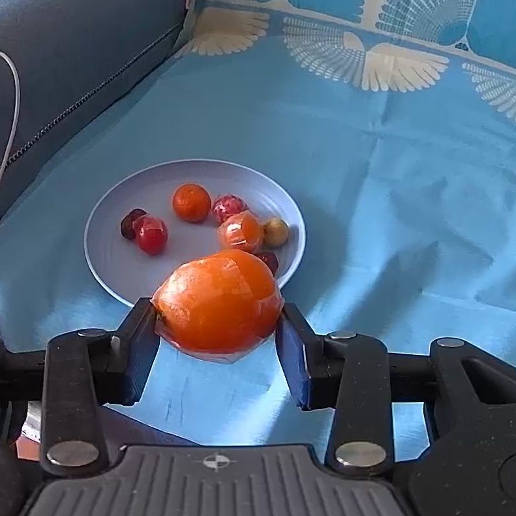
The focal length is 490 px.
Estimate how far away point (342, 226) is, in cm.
46.7
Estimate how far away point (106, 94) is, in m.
0.629
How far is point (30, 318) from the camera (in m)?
0.393
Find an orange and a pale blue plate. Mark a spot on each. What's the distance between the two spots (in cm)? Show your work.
Orange: pixel (220, 303), depth ≈ 12.2 cm
Pale blue plate: pixel (130, 274), depth ≈ 42.3 cm
Offset in the image plane ≈ 8.9 cm
Depth offset = 42.3 − 12.2 = 30.1 cm
Total distance = √(offset in the image plane² + depth offset²) = √(8.9² + 30.1²) = 31.4 cm
